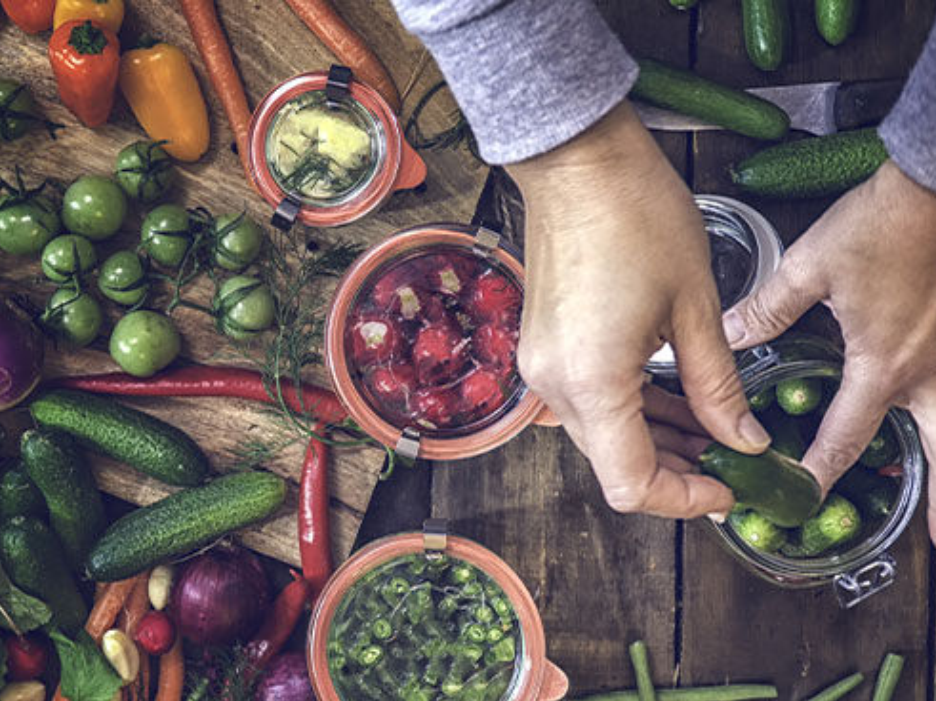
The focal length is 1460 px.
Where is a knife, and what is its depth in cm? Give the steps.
Pixel: (801, 107)
Opposite edges: (641, 120), (896, 98)
Apparent span = sqrt((896 - 641)^2 + (120 - 98)^2) = 256 px
Actual span: about 11.7 cm
Distance = focal length * actual span / apparent span = 1460 * 11.7 / 256 = 66.7 cm
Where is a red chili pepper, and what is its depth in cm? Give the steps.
Pixel: (214, 387)
Opposite edges: (58, 380), (340, 402)
Apparent span = sqrt((340 - 58)^2 + (402 - 380)^2) = 283 px
Actual span: about 13.2 cm
Distance = focal length * actual span / apparent span = 1460 * 13.2 / 283 = 68.1 cm
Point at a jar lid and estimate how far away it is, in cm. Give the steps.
Pixel: (431, 341)
Opposite edges: (422, 227), (443, 458)
Apparent span = sqrt((443 - 422)^2 + (458 - 227)^2) = 232 px
Actual span: about 10.5 cm
Distance = focal length * actual span / apparent span = 1460 * 10.5 / 232 = 66.1 cm
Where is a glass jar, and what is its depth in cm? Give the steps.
Pixel: (875, 541)
Opposite edges: (799, 336), (854, 604)
Apparent span = sqrt((854 - 799)^2 + (604 - 336)^2) = 274 px
Actual span: about 12.1 cm
Distance = focal length * actual span / apparent span = 1460 * 12.1 / 274 = 64.5 cm
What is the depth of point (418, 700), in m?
0.67
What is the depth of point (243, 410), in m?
0.69
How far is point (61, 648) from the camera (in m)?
0.68
